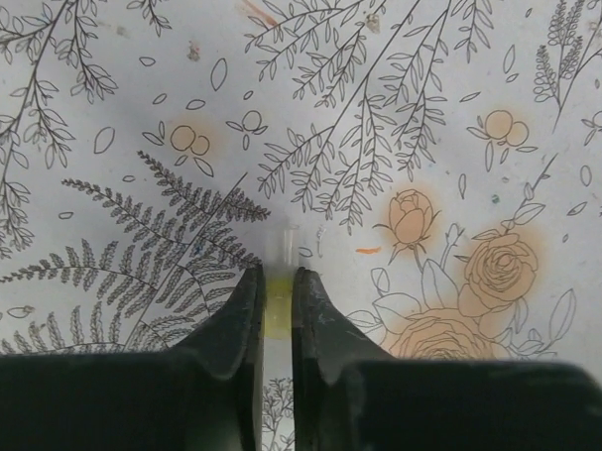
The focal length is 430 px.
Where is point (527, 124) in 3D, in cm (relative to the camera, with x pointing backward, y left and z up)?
(-15.0, -7.9, 3.5)

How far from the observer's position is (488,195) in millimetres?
153

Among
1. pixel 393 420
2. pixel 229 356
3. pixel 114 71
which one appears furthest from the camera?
pixel 114 71

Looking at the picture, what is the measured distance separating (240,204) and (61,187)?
6.2 cm

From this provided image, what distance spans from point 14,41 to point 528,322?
0.674ft

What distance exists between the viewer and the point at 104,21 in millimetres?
138

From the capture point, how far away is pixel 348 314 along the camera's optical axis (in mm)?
156

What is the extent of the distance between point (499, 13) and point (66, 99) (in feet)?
0.49

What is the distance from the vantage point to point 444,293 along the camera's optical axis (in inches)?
6.18

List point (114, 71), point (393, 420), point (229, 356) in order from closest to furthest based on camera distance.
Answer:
1. point (393, 420)
2. point (229, 356)
3. point (114, 71)

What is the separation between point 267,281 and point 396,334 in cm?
6.1

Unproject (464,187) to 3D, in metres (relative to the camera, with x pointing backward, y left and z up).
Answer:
(-0.152, -0.058, 0.013)

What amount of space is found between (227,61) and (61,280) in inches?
3.78

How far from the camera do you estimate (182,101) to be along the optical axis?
0.14m

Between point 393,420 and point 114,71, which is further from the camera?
point 114,71

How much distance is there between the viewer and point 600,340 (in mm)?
163

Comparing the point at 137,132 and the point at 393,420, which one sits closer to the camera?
the point at 393,420

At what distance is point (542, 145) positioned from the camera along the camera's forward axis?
151 millimetres

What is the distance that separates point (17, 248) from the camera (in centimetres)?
14.7

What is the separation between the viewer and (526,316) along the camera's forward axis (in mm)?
160

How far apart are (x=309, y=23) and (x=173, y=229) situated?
84 mm

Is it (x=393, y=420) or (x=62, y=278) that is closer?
(x=393, y=420)

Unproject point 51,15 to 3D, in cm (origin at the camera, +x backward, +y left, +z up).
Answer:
(-13.7, 8.2, 6.9)
